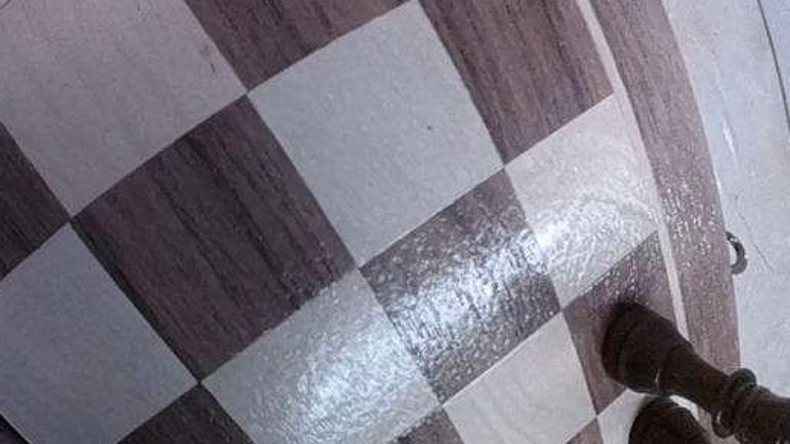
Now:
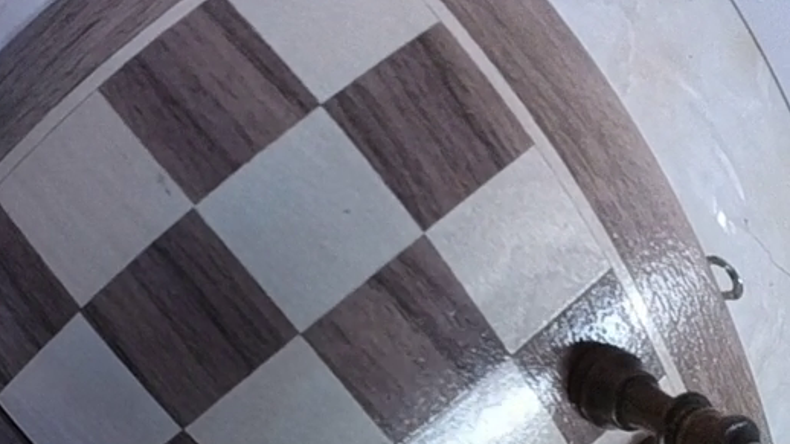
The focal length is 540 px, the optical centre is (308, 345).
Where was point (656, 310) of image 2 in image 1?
[683, 277]
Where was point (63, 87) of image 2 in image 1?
out of view
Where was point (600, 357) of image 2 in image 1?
[641, 319]
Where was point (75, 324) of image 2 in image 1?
[60, 240]
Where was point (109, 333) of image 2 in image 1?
[108, 253]
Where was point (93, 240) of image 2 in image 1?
[98, 124]
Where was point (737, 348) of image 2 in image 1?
[733, 321]
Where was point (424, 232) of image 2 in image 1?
[504, 166]
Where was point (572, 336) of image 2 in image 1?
[617, 295]
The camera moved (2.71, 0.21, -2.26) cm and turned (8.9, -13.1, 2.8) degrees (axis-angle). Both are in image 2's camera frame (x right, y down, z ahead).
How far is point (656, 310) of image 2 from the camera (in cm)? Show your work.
Same point in image 1: (683, 277)
Lens distortion: too large to triangulate
Estimated depth ≈ 10.3 cm
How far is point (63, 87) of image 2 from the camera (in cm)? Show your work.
Same point in image 1: out of view, so can't triangulate
Estimated depth ≈ 8.8 cm
